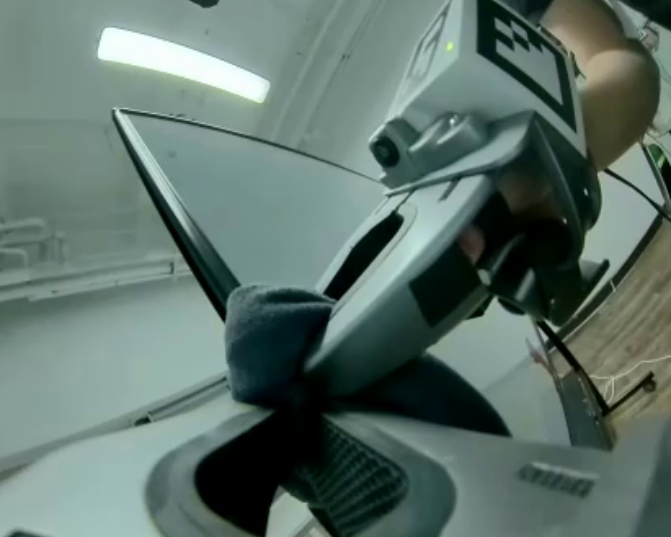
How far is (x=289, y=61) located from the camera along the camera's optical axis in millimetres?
1929

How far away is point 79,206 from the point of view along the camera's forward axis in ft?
4.41

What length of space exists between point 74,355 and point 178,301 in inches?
38.54

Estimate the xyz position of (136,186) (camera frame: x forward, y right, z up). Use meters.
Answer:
(1.672, -1.701, 0.745)

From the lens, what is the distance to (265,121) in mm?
2209

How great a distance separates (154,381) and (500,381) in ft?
9.51

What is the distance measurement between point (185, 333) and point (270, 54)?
2.57 metres

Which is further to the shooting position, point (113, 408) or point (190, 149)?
point (113, 408)

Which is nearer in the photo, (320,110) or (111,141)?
(111,141)

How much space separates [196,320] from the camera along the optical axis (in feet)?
6.26

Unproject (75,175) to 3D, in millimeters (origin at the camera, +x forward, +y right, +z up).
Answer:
(1215, -1959, 767)

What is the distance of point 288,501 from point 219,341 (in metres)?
1.35

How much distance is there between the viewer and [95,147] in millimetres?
1232

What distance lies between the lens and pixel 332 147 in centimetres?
258.2

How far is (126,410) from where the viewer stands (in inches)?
42.89

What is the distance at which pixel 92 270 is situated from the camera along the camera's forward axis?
4.127 feet

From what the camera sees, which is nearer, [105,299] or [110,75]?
[110,75]

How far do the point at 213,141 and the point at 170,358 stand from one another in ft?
6.00

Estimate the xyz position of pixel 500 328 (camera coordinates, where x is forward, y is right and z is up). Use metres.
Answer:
(1.993, 1.458, -0.509)

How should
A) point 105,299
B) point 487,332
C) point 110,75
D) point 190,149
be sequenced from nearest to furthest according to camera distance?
point 190,149 → point 110,75 → point 105,299 → point 487,332

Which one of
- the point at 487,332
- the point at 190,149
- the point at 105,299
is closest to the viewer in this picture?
the point at 190,149

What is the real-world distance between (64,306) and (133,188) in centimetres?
114.8

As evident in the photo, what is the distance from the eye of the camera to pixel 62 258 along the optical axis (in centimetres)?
111.5
